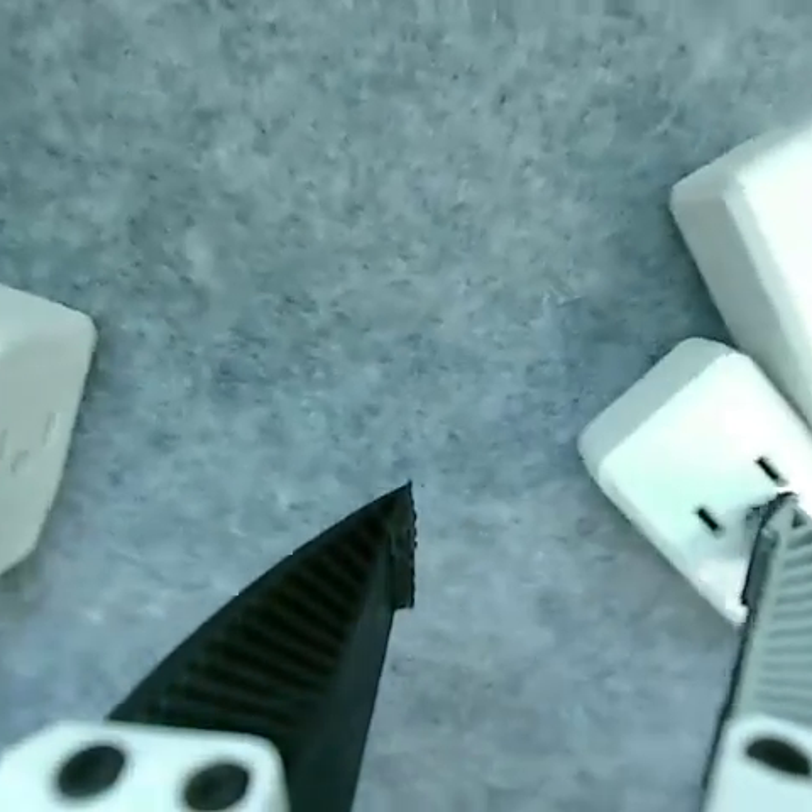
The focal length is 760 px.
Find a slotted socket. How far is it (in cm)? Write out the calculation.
Position in the image: (692, 464)
Edges: (665, 559), (810, 435)
Size in the image = sqrt((810 - 665)^2 + (559 - 435)^2) = 191 px
True size: about 3.1 cm
Distance = focal length * true size / size in the image = 760 * 3.1 / 191 = 12.3 cm
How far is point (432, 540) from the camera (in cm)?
14.2
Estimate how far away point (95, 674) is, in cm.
14.9
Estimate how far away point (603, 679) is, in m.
0.147
